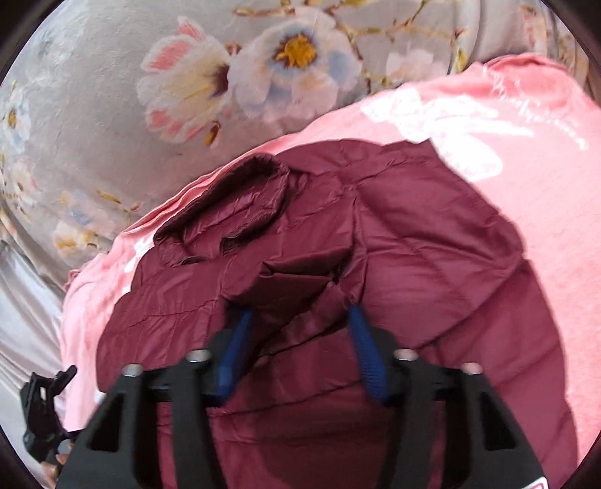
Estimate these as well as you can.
**What is the distance between the camera and the maroon quilted jacket at 394,245?**
153 mm

**Could you check which is nearer to the camera, the spot at 234,428 or the spot at 221,214?**
the spot at 234,428

**Please report the distance between the lens and the spot at 383,255.**
152 mm

**Of the spot at 476,320 and the spot at 189,162, which is a longer way from the camera?**
the spot at 189,162

**Do you think the spot at 400,211 or the spot at 154,193 is closer to the camera?**
the spot at 400,211

